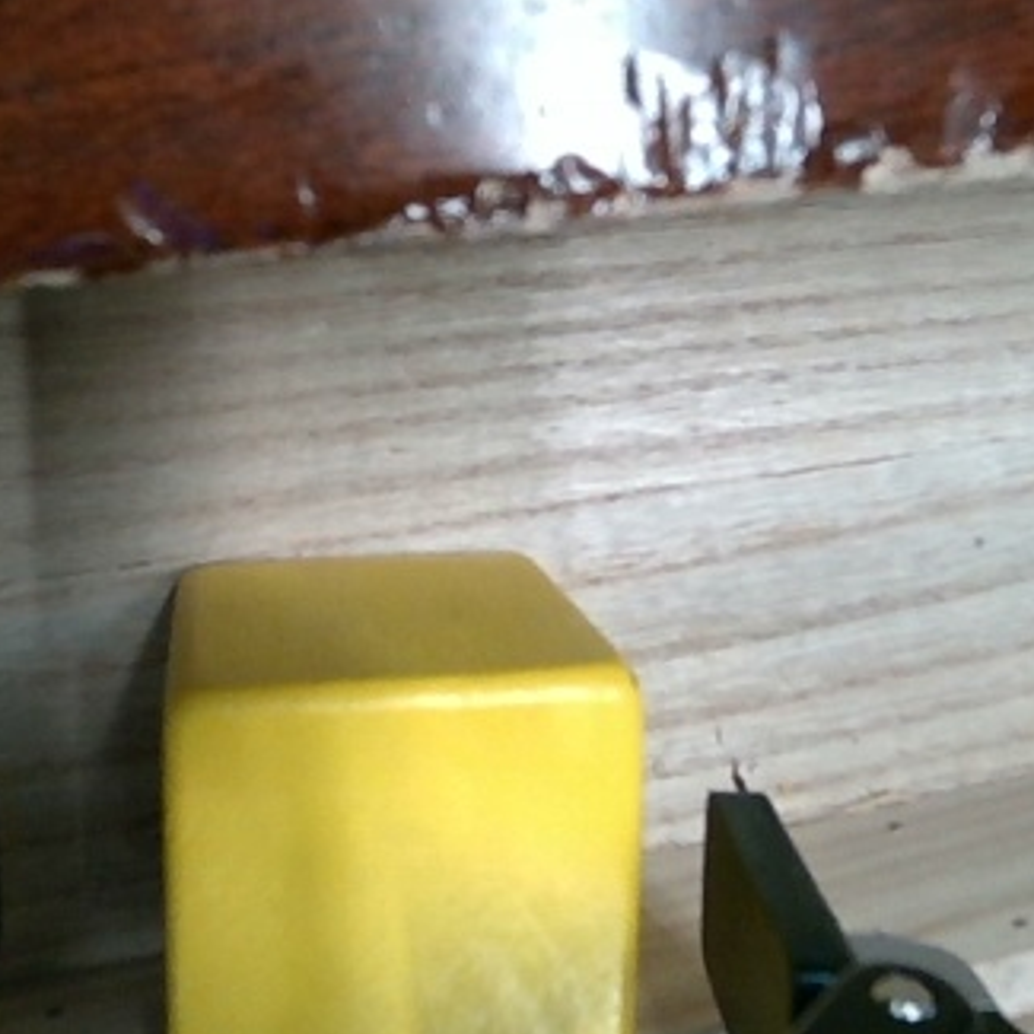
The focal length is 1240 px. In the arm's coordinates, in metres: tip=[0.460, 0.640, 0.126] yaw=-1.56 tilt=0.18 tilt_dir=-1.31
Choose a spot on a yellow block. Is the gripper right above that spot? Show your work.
Yellow block: at (405, 736)
Where the gripper would land: (362, 825)
Offset right in the picture ≈ -0.001 m
Offset up in the picture ≈ 0.027 m
Picture right, in the arm's axes = (cos(yaw), sin(yaw)) = (cos(-1.56), sin(-1.56)) = (0.011, -1.000)
Picture up, in the arm's axes = (-sin(yaw), cos(yaw)) = (1.000, 0.011)
Move = offset right · picture right + offset up · picture up = -0.001 · (0.011, -1.000) + 0.027 · (1.000, 0.011) = (0.027, 0.001) m
New position = tip + move = (0.460, 0.640) + (0.027, 0.001) = (0.487, 0.641) m
Length of the move = √(0.027² + 0.001²) = 0.027 m
Lined up (within 0.02 m)? 0.027 ≥ 0.02, so no
